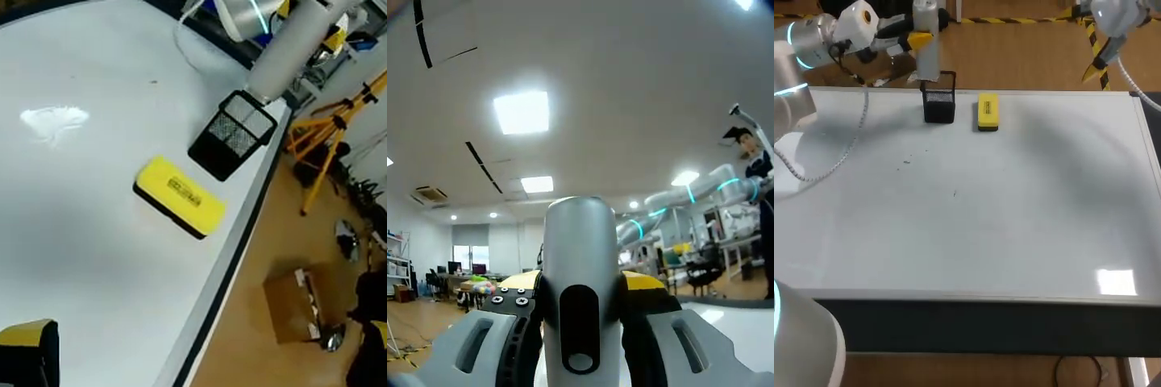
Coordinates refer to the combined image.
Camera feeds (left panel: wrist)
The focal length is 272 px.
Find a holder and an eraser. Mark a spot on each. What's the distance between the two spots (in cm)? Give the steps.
Holder: at (233, 135), depth ~ 34.2 cm
Eraser: at (180, 195), depth ~ 31.5 cm
Difference in the image plane ~ 10.3 cm
Depth difference = 34.2 - 31.5 = 2.7 cm
Total distance = sqrt(difference in the image plane**2 + depth difference**2) = sqrt(10.3**2 + 2.7**2) = 10.6 cm
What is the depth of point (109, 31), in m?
0.45
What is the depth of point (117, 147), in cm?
33.1
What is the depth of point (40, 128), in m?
0.28
